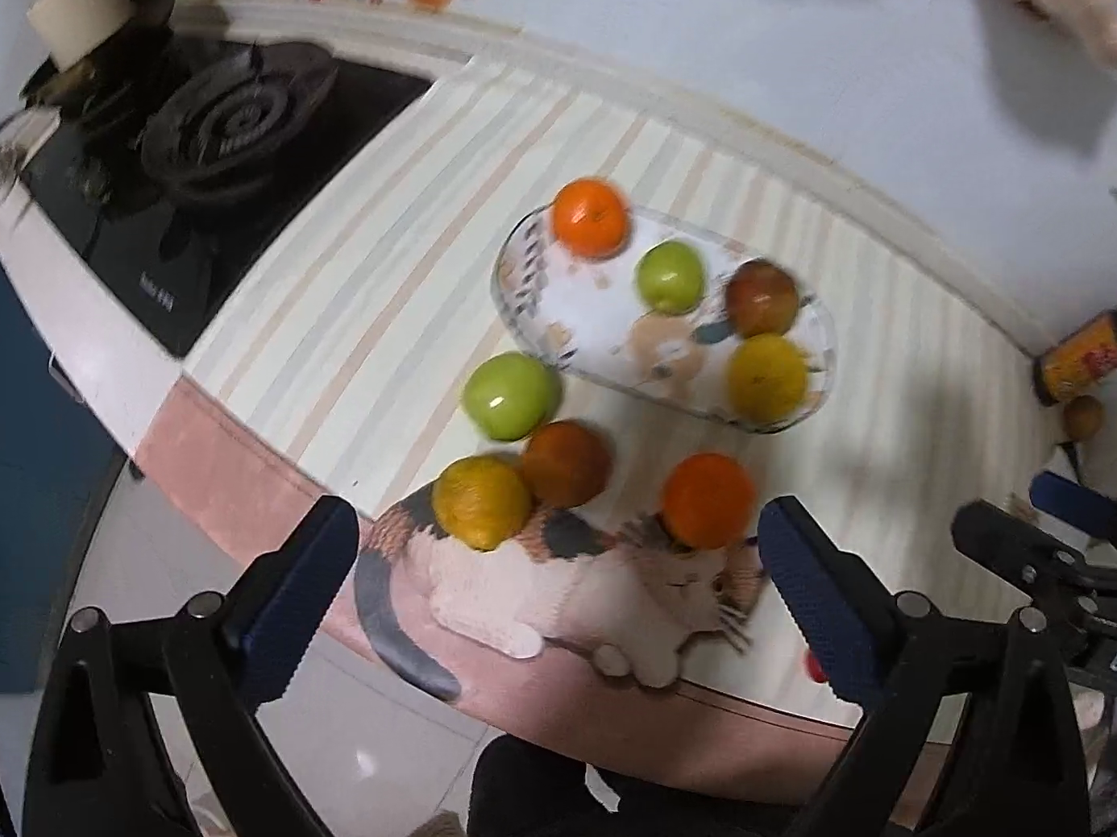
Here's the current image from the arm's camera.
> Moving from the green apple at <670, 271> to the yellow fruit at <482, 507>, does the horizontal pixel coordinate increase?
No.
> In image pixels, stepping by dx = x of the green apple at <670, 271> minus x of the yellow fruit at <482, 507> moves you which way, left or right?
Right.
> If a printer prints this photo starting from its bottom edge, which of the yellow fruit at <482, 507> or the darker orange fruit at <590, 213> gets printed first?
The yellow fruit.
